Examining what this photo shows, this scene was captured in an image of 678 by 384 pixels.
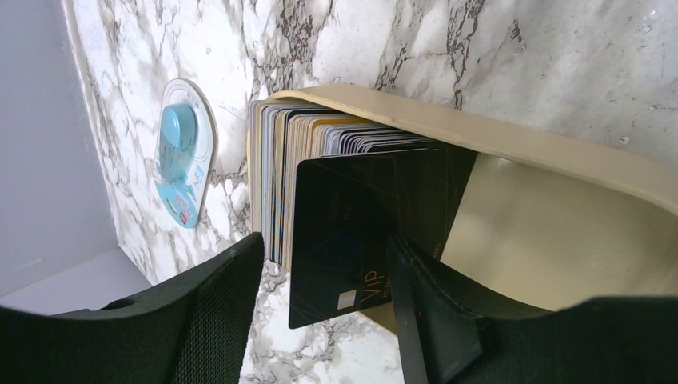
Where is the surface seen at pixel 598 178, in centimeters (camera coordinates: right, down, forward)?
(6.8, -0.5, 9.1)

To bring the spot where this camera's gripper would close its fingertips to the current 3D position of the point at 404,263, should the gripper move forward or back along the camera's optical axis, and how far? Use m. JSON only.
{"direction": "back", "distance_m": 0.033}

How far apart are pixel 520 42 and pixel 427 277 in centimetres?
9.6

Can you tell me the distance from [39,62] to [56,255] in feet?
0.967

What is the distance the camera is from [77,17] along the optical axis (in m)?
0.355

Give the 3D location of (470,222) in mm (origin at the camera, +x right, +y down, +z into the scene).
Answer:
(61, 12, 166)

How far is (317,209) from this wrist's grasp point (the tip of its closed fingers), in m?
0.038

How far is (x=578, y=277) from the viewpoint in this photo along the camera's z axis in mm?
144

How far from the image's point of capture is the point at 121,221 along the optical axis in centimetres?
50.9

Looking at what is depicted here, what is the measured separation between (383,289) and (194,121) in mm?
208

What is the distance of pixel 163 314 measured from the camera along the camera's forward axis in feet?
0.213

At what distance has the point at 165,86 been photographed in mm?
295

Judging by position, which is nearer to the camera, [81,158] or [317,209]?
[317,209]

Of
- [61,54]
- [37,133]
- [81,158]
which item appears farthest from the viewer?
[81,158]

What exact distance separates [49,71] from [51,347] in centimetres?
49.2

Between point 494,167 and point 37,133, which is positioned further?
point 37,133

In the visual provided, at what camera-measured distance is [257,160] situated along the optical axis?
159 millimetres

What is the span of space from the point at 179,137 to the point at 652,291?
0.978ft

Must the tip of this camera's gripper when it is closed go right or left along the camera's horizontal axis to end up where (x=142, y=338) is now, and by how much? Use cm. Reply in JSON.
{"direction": "left", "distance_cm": 2.6}

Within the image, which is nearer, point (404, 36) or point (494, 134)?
point (494, 134)

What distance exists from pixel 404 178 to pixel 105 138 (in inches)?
17.43

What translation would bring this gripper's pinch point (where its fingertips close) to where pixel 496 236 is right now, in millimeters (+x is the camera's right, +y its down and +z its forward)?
(79, 0, 11)

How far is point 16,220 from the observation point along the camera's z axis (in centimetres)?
45.5

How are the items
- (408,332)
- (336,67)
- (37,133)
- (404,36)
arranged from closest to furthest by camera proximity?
(408,332) → (404,36) → (336,67) → (37,133)

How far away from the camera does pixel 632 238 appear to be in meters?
0.128

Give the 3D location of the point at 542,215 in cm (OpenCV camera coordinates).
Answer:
(8.4, 0.8, 14.4)

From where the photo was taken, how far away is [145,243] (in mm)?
475
